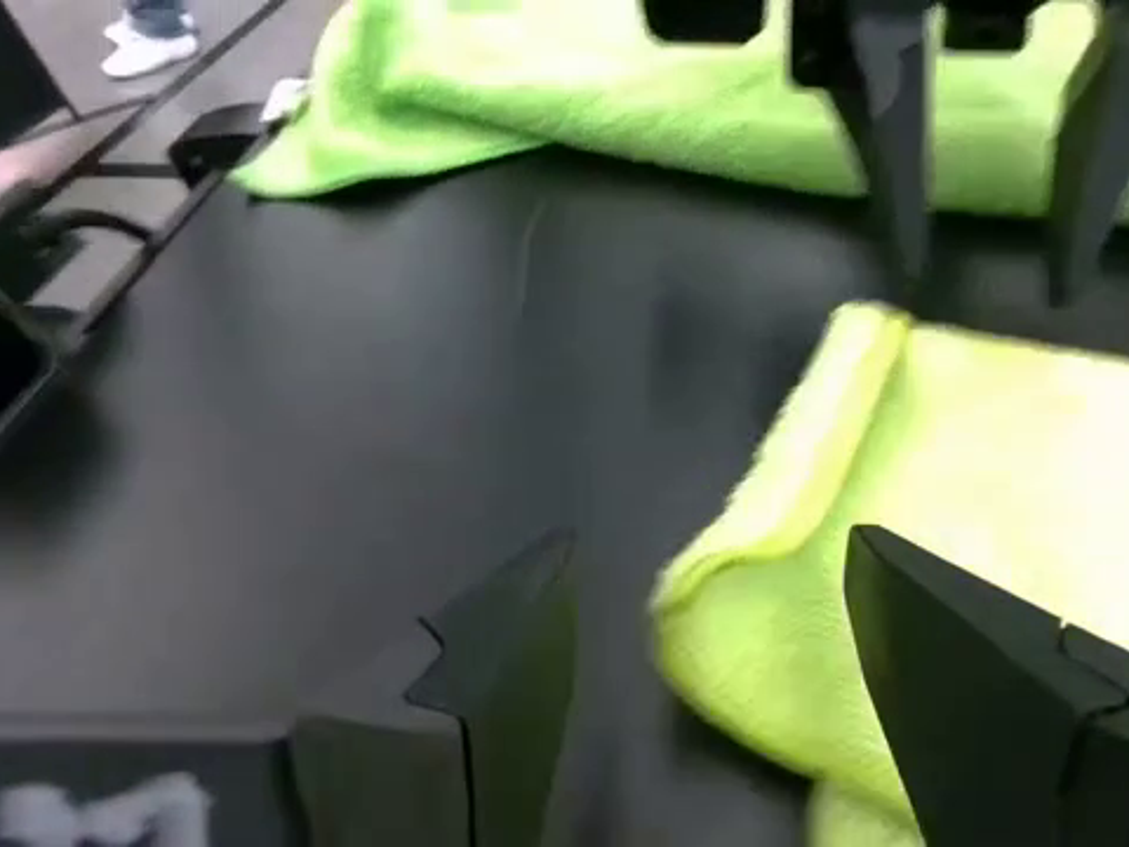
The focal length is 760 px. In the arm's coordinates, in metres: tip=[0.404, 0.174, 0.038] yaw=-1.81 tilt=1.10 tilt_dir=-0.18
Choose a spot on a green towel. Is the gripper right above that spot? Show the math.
Green towel: pixel (455, 81)
Spot straight below the gripper: (717, 642)
Error right in the picture ≈ -0.078 m
Error up in the picture ≈ 0.211 m
Picture right, in the arm's axes = (cos(yaw), sin(yaw)) = (cos(-1.81), sin(-1.81)) = (-0.237, -0.972)
Picture up, in the arm's axes = (-sin(yaw), cos(yaw)) = (0.972, -0.237)
Move = error right × picture right + error up × picture up = -0.078 × (-0.237, -0.972) + 0.211 × (0.972, -0.237) = (0.224, 0.026) m
Goal = tip + move = (0.404, 0.174) + (0.224, 0.026) = (0.628, 0.200) m
Length of the move = √(0.224² + 0.026²) = 0.226 m
Lined up (within 0.02 m)? 0.226 ≥ 0.02, so no
